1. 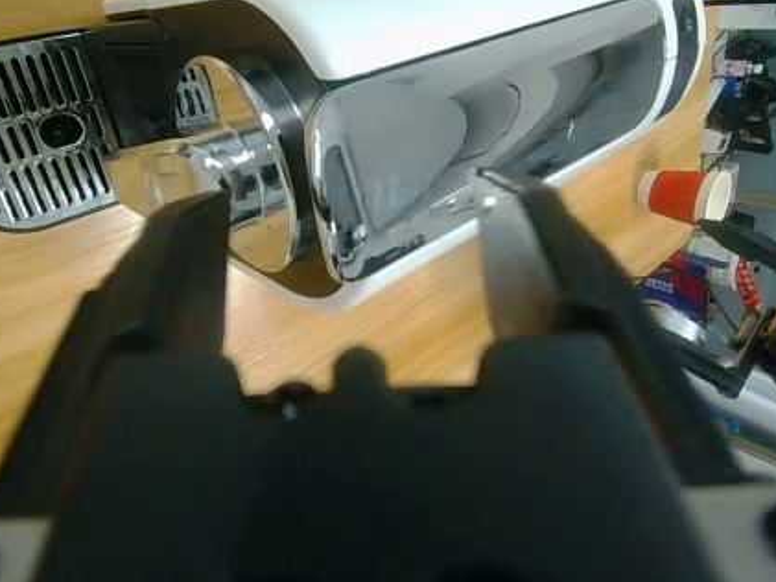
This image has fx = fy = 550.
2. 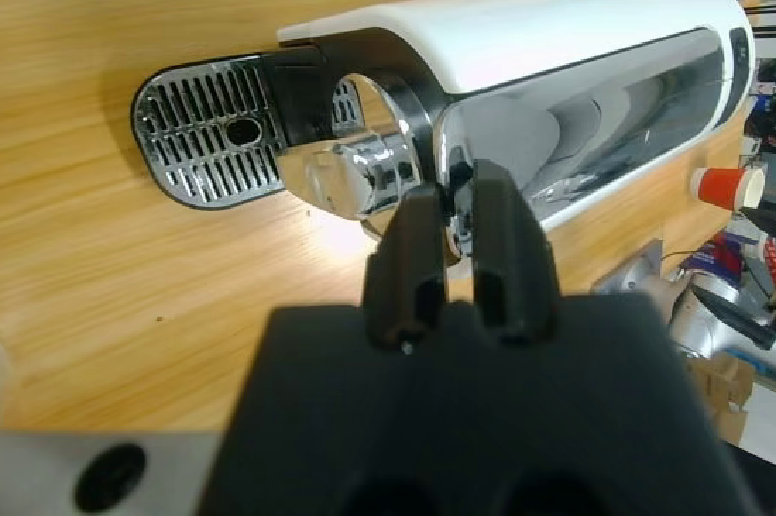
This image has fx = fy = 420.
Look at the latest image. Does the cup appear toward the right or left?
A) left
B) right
B)
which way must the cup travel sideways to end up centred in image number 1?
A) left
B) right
A)
